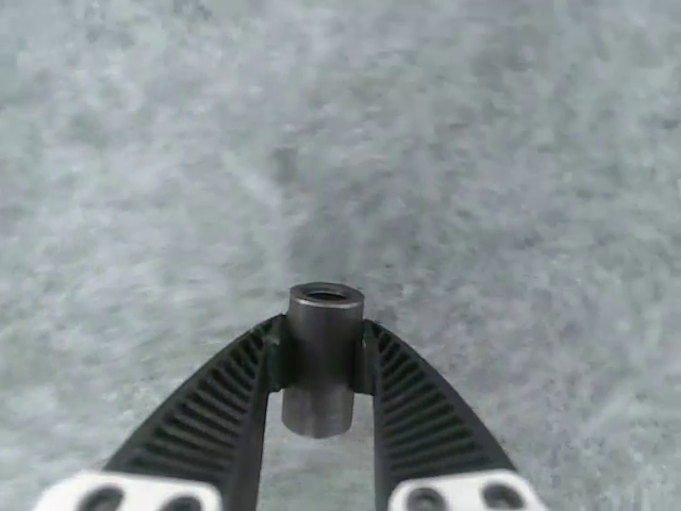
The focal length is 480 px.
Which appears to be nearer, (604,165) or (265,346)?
(265,346)

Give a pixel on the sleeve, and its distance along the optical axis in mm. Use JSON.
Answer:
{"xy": [319, 366], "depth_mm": 117}

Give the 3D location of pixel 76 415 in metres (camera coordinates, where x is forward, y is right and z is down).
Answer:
(0.153, -0.088, 0.051)

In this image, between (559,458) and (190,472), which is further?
(559,458)

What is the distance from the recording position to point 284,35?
0.14m

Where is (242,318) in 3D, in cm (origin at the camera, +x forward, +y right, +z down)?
(15.1, -3.4, 2.0)

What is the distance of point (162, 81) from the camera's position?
0.482ft

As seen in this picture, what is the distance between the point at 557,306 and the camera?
0.490 ft

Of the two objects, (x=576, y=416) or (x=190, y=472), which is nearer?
(x=190, y=472)

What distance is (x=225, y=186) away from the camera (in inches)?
5.85

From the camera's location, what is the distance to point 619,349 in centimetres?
15.0

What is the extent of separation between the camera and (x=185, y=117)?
5.81 inches

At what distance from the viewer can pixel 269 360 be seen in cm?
11.0

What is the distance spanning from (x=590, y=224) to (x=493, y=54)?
59mm

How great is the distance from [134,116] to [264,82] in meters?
0.04

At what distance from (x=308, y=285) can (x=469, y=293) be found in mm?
53

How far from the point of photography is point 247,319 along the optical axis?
151mm
